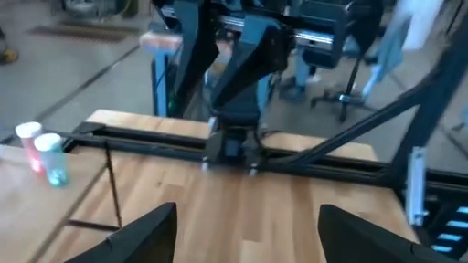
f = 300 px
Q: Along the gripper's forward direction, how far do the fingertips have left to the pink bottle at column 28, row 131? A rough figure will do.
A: Estimated 24 centimeters.
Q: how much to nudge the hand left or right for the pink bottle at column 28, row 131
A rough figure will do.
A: 25 centimeters left to line up with the pink bottle at column 28, row 131.
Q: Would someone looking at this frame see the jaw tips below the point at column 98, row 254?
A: No.
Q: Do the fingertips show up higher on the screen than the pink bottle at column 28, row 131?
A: No.
